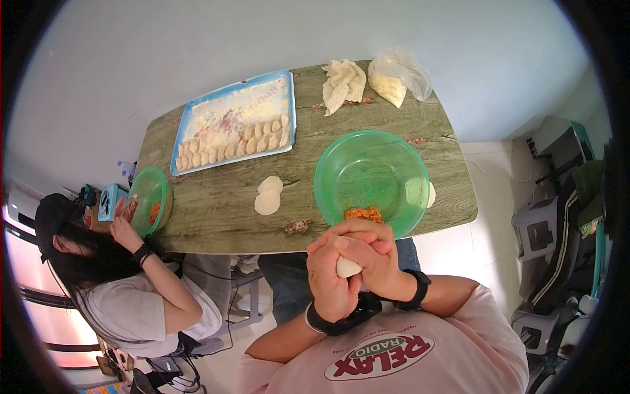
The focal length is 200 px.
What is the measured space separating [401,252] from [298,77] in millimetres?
639

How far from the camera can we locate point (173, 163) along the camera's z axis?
21.63 inches

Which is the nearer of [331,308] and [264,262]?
[331,308]

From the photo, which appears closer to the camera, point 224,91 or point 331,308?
point 331,308

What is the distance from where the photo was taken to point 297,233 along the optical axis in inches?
17.73

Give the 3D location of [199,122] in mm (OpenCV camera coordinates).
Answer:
(-392, -235, 605)

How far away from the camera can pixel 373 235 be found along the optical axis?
206 millimetres

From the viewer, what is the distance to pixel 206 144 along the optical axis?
0.564m

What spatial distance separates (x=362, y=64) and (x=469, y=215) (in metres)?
0.572

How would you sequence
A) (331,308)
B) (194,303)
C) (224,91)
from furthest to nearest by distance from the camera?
(224,91) → (194,303) → (331,308)

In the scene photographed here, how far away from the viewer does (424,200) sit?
354 millimetres

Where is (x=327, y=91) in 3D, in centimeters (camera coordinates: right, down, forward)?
(5.0, -29.0, 55.1)

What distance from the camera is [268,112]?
0.561 m

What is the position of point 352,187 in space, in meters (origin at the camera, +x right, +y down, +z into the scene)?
(0.097, -0.004, 0.460)

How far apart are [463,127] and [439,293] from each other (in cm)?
131.0

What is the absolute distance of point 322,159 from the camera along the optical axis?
0.405 meters

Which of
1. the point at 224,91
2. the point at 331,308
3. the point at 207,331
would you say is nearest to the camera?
the point at 331,308

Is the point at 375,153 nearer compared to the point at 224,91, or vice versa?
the point at 375,153

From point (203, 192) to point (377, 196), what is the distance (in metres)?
0.466

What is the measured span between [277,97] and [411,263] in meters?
0.642

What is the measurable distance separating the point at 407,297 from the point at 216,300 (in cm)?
61.8

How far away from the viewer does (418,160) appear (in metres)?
0.372

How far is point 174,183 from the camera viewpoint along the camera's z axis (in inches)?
21.94
